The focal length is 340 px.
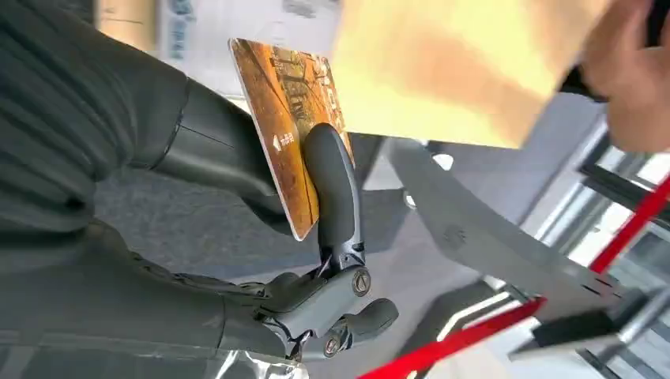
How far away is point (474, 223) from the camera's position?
49.03 inches

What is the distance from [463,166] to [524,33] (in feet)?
5.639

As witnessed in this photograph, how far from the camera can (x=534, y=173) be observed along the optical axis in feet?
9.083

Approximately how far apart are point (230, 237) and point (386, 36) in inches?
49.03

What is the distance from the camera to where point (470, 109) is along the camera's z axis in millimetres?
467

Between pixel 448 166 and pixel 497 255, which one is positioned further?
pixel 448 166

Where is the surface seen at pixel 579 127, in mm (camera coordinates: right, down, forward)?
(1975, -523, 2740)

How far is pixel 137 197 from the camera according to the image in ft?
3.595

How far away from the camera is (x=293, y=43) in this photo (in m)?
0.249

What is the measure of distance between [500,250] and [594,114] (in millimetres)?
2366

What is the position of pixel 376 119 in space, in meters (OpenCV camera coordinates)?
(0.045, -0.080, 0.379)

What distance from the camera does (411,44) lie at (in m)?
0.345

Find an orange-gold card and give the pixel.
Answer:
(287, 103)

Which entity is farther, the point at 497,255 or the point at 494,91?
the point at 497,255

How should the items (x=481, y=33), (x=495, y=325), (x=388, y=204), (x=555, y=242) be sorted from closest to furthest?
1. (x=481, y=33)
2. (x=495, y=325)
3. (x=388, y=204)
4. (x=555, y=242)

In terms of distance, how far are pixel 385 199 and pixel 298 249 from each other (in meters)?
0.547

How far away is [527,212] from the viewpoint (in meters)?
3.262

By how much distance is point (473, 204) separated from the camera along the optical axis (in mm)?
1349
